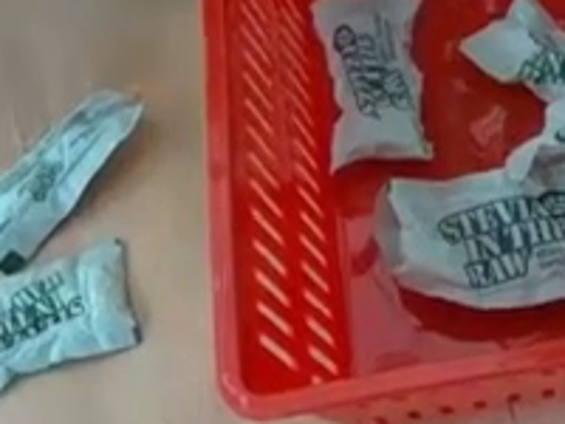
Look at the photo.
For this image, determine the depth of the point at (103, 139).
Options: 6.2 inches | 10.2 inches | 3.7 inches | 2.3 inches
10.2 inches
For this image, determine the depth of the point at (504, 236).
Options: 2.5 inches | 7.9 inches | 4.5 inches
7.9 inches
For this image, determine the depth of the point at (49, 360).
Options: 4.3 inches | 9.2 inches
9.2 inches
For this image, determine the depth of the point at (481, 346).
Options: 5.2 inches | 8.0 inches | 3.3 inches
8.0 inches
For this image, determine the depth of the point at (467, 303).
Options: 7.9 inches | 5.0 inches
7.9 inches
For this image, determine the depth of the point at (72, 399).
Options: 9.1 inches | 42.6 inches | 19.6 inches | 92.4 inches
9.1 inches
Report the point-to-point distance between the point at (481, 346) and the point at (103, 139).
Options: 6.6 inches | 3.3 inches | 4.7 inches
4.7 inches
